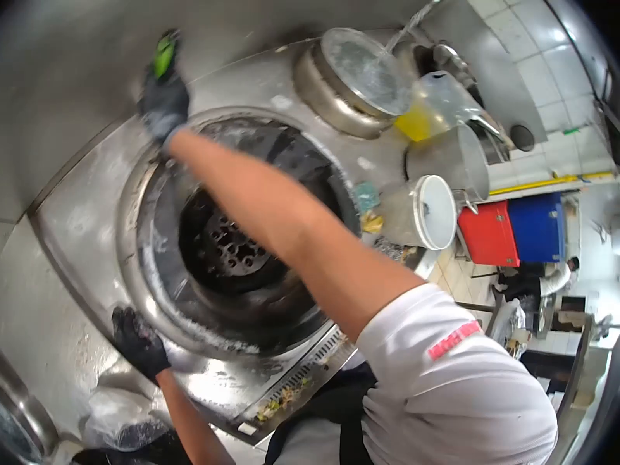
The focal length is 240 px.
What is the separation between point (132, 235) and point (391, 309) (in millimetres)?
375

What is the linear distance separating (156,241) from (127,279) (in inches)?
3.93

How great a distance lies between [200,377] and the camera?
710 mm

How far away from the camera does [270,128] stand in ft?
1.364

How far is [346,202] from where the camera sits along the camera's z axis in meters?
0.484

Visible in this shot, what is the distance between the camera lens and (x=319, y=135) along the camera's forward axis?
645mm

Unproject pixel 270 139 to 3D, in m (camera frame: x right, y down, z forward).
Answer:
(-0.076, -0.183, 0.436)

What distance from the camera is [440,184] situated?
2.415 ft

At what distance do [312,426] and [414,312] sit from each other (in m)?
0.240

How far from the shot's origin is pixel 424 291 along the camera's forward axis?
159mm

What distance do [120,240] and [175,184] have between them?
0.454ft

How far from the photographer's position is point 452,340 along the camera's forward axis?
12.3 cm

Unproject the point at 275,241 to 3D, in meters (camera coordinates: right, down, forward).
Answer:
(-0.034, 0.009, 0.233)

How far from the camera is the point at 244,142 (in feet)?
1.367

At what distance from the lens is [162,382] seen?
13.75 inches

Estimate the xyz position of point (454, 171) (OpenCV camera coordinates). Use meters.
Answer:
(0.492, -0.208, 0.679)

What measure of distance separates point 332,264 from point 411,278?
6.6 cm
